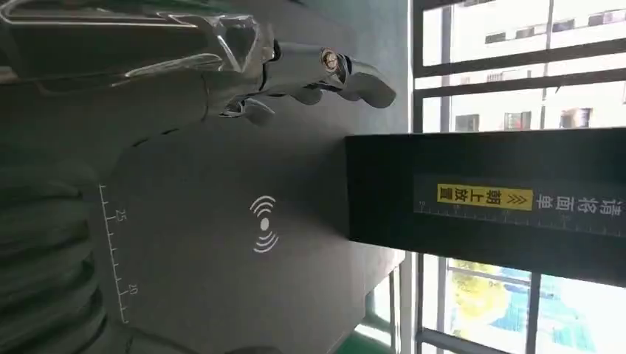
Please tell me the depth of the point at <191, 332> as seen from the camera. [inches]

~9.0 in

